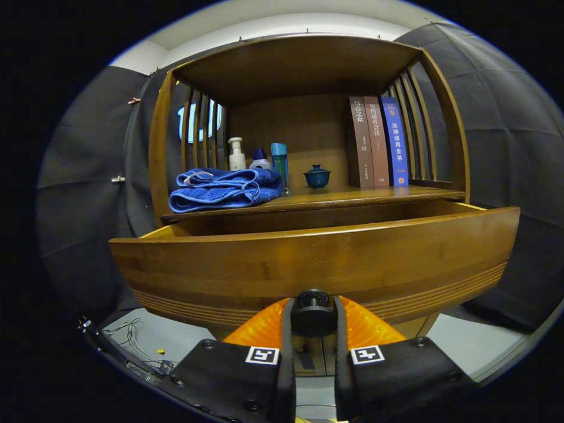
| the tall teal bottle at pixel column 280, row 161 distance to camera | 18in |
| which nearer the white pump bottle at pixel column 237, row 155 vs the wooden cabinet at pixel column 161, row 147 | The wooden cabinet |
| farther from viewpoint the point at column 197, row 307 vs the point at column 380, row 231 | The point at column 197, row 307 |
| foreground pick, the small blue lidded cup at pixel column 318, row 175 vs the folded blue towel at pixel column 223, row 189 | The folded blue towel |
